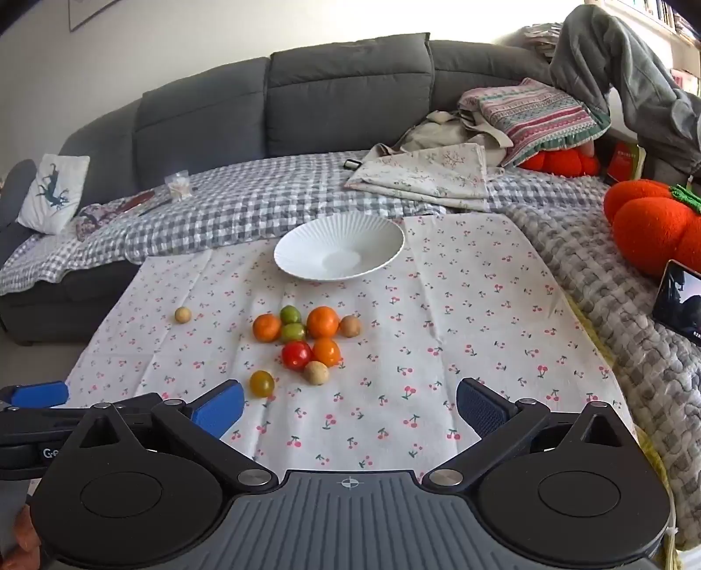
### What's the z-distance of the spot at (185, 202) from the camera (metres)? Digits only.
0.755

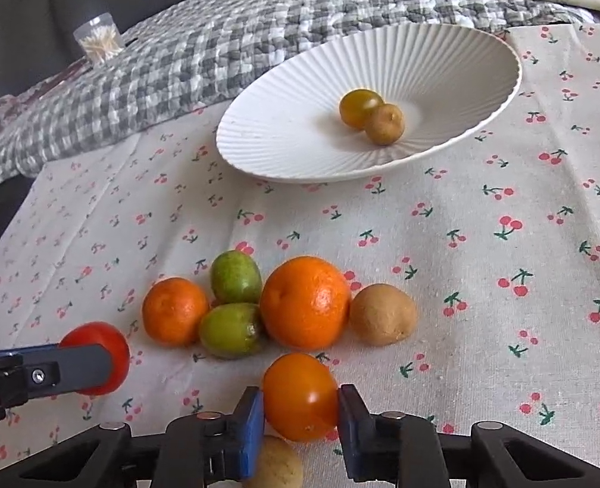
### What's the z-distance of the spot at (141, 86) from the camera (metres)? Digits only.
0.486

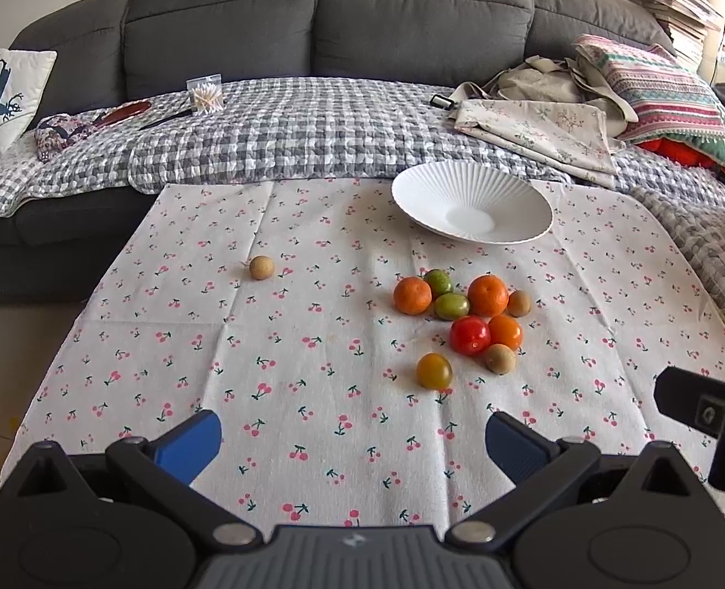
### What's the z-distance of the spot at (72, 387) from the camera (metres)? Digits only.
0.318

